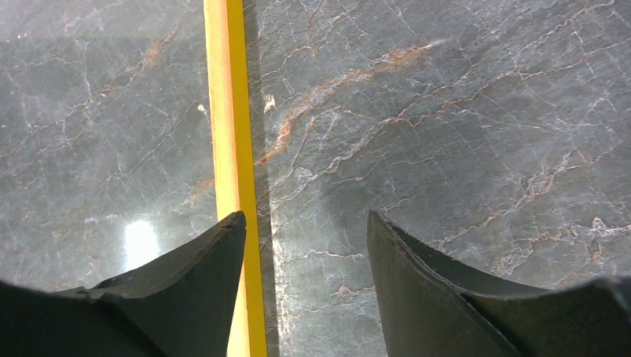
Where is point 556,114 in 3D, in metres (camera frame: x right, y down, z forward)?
(0.113, -0.030, 0.161)

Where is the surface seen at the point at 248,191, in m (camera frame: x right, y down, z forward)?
(-0.040, 0.008, 0.204)

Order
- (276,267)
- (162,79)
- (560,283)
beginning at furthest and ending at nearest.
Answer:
(162,79) → (276,267) → (560,283)

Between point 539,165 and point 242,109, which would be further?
point 242,109

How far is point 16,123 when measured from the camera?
0.267m

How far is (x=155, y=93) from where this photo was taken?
227 millimetres

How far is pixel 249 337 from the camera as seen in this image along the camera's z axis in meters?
0.198

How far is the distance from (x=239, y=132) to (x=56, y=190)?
0.551 ft

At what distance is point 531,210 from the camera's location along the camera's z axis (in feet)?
0.538

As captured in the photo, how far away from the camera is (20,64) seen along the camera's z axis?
0.266m

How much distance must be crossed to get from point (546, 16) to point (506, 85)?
35mm

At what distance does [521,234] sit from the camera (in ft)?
0.543

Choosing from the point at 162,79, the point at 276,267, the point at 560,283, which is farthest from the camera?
the point at 162,79

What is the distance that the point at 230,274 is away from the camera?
0.119 m

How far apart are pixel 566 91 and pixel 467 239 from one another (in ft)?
0.273

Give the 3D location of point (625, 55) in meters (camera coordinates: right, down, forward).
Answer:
(0.138, -0.055, 0.153)

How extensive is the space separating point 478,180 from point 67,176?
0.282m

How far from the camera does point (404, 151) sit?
181mm

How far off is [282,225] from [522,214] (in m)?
0.126

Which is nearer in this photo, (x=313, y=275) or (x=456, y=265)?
(x=456, y=265)

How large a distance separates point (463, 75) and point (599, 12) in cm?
6.1

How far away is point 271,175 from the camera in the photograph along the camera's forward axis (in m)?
0.203

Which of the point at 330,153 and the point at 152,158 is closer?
the point at 330,153
